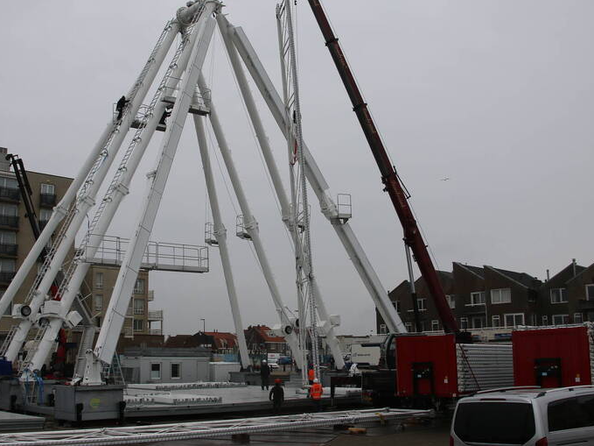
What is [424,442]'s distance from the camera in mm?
16589

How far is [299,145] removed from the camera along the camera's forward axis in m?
24.1

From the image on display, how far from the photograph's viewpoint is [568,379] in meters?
18.3

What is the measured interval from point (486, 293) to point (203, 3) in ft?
154

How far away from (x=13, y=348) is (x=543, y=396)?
22128 millimetres

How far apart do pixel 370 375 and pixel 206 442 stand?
26.8 ft

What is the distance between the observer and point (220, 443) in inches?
651

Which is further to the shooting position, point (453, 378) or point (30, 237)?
point (30, 237)

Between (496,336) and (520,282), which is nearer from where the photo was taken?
(496,336)

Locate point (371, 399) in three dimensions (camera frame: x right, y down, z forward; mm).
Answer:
(2434, 5827, 23225)

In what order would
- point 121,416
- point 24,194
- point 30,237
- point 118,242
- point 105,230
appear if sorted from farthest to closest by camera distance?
point 30,237 > point 24,194 > point 118,242 > point 105,230 > point 121,416

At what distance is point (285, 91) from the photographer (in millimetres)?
26291

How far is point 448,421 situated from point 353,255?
29.4ft

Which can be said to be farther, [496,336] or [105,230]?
[496,336]

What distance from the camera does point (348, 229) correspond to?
2856 centimetres

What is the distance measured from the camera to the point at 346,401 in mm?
25845

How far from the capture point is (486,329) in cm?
6304

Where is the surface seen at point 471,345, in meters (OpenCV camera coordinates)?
(5.17, 3.65, 21.23)

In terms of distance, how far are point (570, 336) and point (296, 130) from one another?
37.4ft

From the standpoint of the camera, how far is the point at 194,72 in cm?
2402

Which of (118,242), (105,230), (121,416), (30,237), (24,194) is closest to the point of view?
(121,416)

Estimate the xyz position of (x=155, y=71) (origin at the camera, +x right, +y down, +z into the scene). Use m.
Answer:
(-5.55, -5.93, 26.92)

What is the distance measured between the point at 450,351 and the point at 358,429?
3.54 meters
